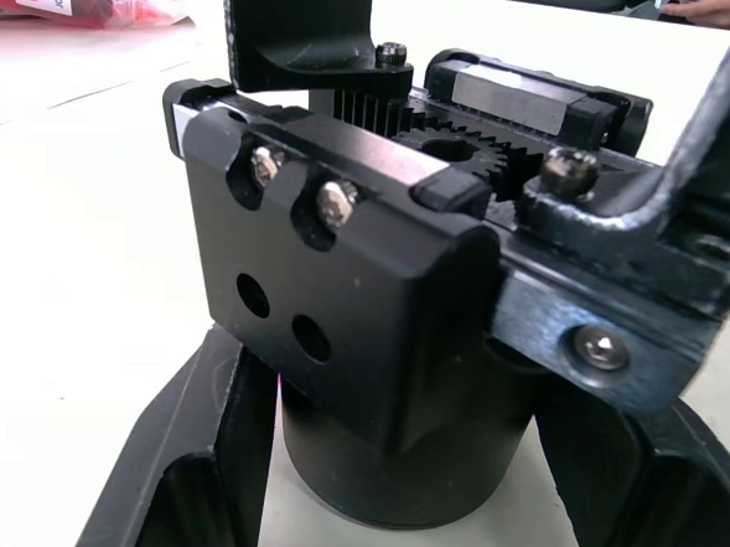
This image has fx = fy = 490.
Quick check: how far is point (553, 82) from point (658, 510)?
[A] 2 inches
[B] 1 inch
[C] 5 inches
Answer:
A
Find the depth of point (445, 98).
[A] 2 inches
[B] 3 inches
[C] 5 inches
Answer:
B
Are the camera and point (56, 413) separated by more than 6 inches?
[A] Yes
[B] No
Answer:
B
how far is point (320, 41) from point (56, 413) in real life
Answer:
3 inches
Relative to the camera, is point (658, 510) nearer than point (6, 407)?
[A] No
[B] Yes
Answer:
B
